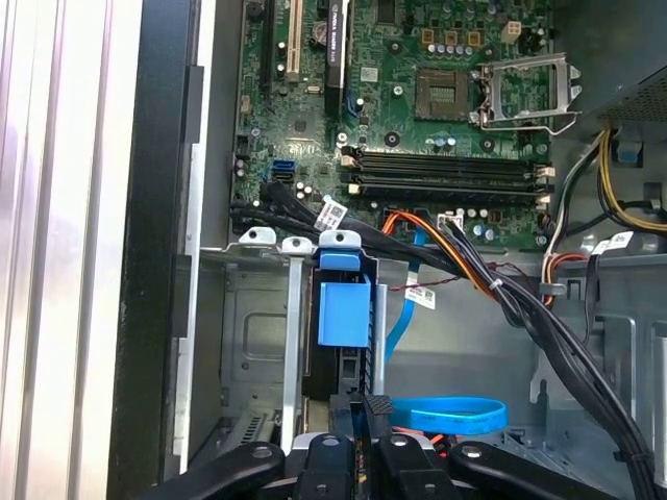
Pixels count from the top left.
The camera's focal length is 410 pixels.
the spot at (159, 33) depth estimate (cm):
16
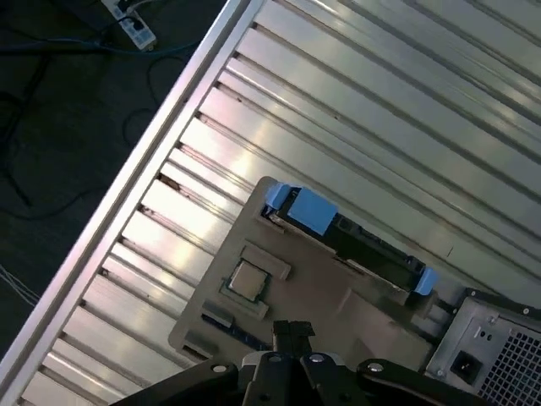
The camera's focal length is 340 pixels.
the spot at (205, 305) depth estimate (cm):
34
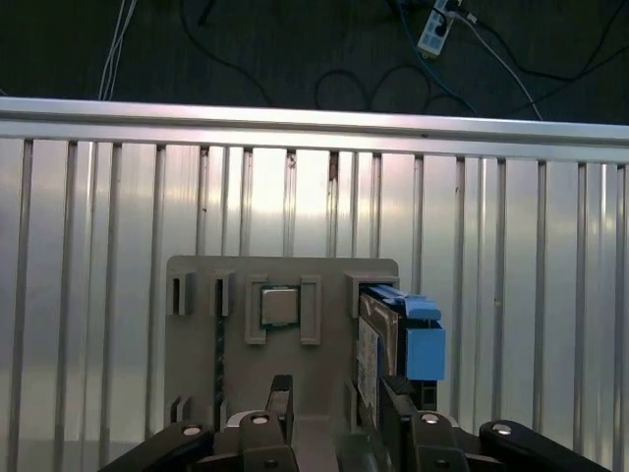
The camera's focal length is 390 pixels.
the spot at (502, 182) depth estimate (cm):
37
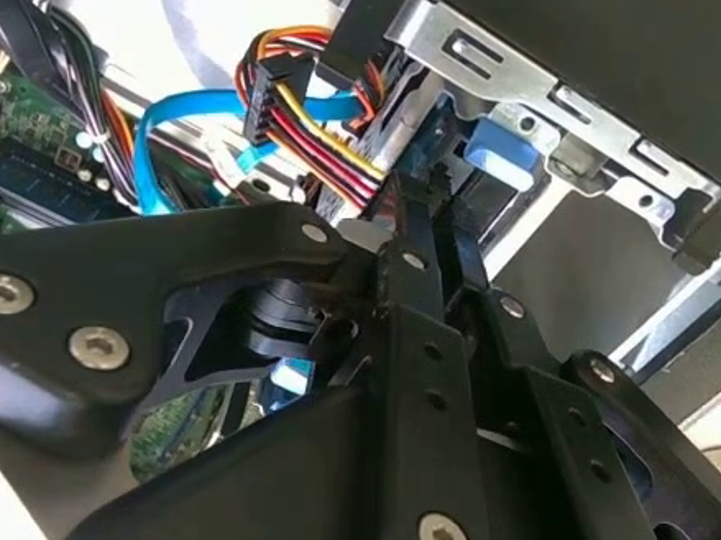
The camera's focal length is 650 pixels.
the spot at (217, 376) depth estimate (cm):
11
